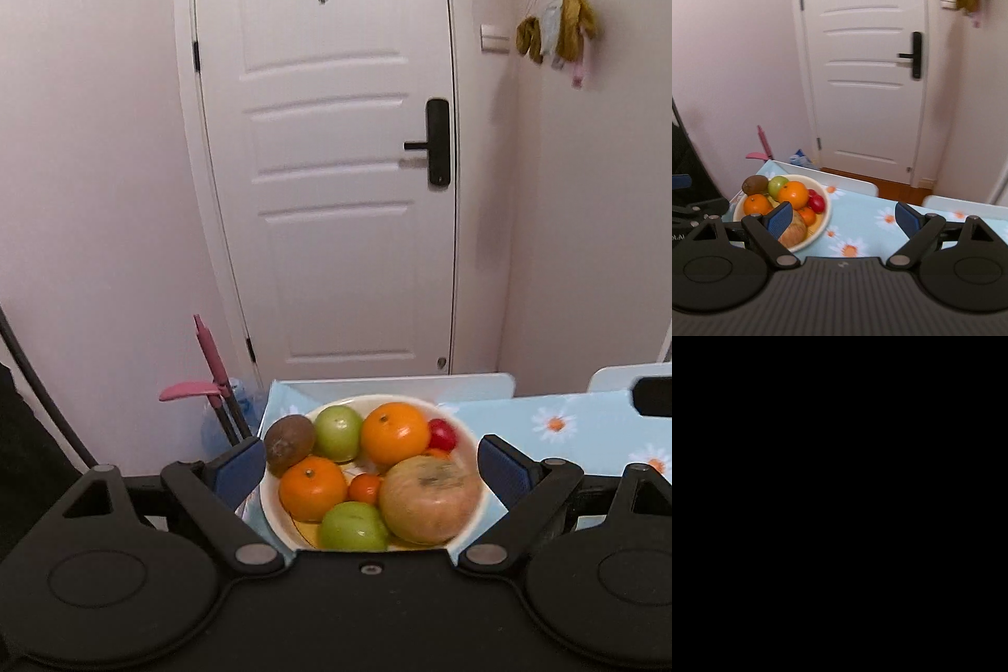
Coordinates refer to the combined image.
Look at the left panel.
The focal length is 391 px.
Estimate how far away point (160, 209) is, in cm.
89.6
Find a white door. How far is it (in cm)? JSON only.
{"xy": [334, 201], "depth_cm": 113.9}
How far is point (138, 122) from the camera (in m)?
0.725
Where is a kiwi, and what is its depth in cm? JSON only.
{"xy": [289, 445], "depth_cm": 30.3}
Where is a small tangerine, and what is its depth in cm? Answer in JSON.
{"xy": [366, 488], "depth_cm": 30.4}
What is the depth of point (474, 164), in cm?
105.4
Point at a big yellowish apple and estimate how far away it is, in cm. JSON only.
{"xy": [427, 498], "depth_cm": 25.8}
